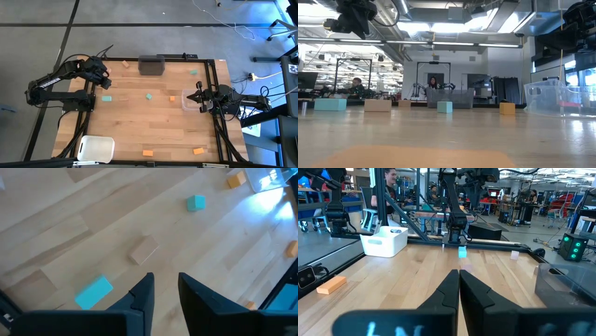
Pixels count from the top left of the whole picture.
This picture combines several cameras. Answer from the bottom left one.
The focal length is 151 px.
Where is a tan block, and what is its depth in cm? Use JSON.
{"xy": [143, 249], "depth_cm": 32.5}
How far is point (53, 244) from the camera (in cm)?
26.2
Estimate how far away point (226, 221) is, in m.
0.439
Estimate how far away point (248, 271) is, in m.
0.488
